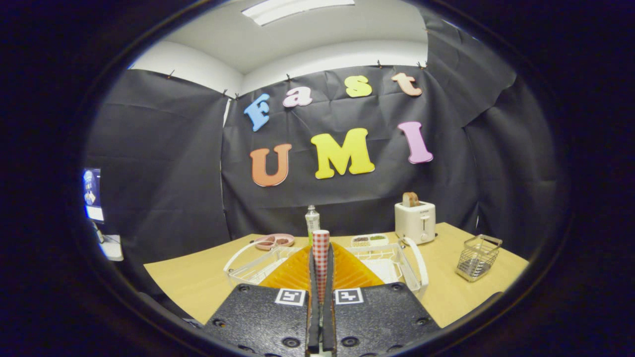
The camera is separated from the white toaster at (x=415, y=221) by 49 centimeters.
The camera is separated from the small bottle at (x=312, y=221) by 66 centimeters.
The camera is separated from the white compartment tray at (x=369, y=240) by 64 centimeters.
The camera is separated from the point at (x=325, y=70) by 103 centimeters.
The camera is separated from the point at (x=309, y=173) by 99 centimeters.
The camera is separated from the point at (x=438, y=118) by 79 centimeters.
